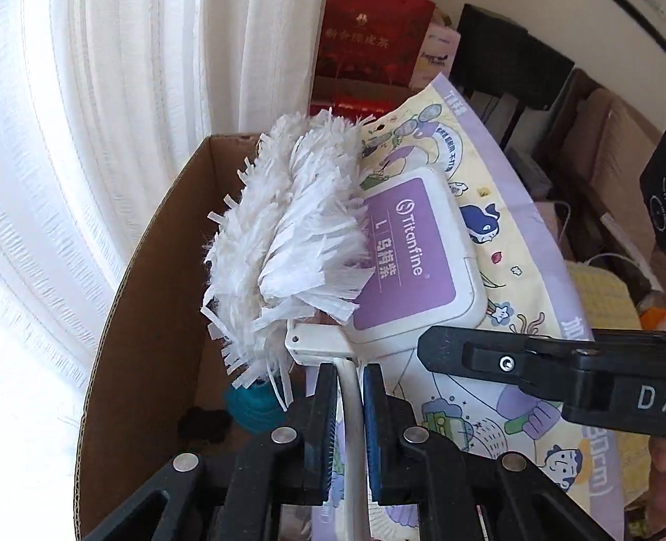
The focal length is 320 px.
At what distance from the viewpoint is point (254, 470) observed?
61 mm

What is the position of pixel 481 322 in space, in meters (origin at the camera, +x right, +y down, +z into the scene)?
(0.063, 0.021, 0.124)

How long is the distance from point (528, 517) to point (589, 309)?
490 mm

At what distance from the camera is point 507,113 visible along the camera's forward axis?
901 millimetres

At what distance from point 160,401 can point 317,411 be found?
0.153 m

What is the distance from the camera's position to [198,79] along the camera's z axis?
0.198m

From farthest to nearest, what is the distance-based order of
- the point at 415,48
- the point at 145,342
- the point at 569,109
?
the point at 569,109, the point at 415,48, the point at 145,342

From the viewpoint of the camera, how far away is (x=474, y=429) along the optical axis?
109mm

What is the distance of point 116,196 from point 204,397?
18.8 cm

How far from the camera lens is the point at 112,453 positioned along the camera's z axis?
4.51 inches

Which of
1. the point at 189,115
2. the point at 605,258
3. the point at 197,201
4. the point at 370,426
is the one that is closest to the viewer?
the point at 370,426

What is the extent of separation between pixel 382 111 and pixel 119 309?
536 mm

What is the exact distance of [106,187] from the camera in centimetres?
20.4

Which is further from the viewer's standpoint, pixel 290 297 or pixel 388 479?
pixel 290 297

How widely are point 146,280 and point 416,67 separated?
673 millimetres

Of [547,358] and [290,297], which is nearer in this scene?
[547,358]

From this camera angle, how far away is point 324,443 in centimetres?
7.6

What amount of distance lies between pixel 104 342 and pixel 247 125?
0.704 feet

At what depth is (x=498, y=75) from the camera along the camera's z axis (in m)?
0.616

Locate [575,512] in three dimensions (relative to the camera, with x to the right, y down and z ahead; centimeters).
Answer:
(5.1, 5.1, 3.7)

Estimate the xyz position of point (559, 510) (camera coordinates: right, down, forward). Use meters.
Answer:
(0.049, 0.051, 0.040)

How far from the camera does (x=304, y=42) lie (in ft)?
0.660
